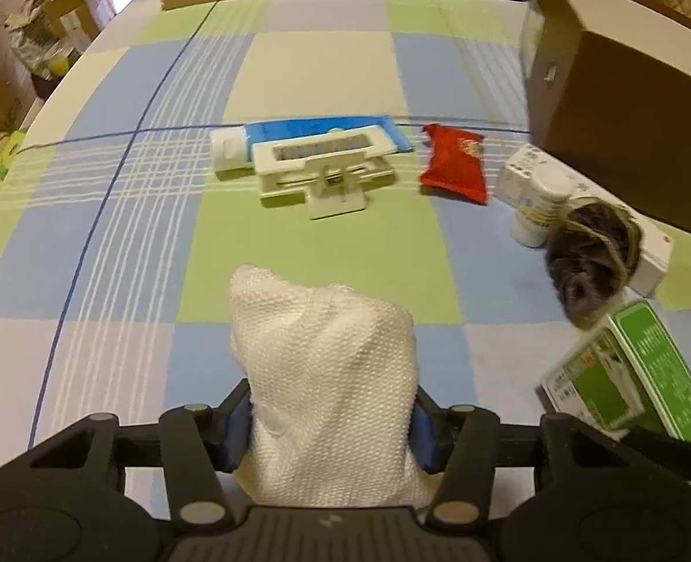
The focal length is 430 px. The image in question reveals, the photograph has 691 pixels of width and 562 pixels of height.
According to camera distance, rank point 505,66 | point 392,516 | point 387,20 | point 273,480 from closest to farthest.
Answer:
point 392,516 → point 273,480 → point 505,66 → point 387,20

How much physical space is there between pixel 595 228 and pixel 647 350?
0.274 ft

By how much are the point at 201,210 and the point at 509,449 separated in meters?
0.226

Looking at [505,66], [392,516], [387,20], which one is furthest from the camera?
[387,20]

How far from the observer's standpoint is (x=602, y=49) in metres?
0.194

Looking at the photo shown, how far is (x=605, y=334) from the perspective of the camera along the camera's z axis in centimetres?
14.5

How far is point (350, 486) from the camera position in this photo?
0.112m

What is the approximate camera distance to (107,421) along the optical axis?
0.280 feet

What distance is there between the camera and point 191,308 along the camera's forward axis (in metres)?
0.217

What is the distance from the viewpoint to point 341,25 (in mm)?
418

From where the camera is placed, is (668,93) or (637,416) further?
(668,93)

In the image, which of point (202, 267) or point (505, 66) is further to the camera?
point (505, 66)

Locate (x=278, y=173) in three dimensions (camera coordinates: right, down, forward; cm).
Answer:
(-3.8, -6.2, 24.4)

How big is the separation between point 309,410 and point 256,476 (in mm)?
27

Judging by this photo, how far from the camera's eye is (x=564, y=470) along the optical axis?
2.66 inches

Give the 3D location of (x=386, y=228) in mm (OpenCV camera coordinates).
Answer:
(24, -31, 254)

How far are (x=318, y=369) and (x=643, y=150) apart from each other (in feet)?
0.872

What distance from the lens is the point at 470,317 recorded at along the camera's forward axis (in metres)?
0.221

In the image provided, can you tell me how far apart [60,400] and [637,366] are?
26.0cm

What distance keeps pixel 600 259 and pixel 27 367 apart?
12.15 inches

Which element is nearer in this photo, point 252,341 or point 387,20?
point 252,341

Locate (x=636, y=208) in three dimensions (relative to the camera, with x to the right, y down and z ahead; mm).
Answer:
(222, -55, 275)

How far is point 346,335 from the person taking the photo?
0.383 feet
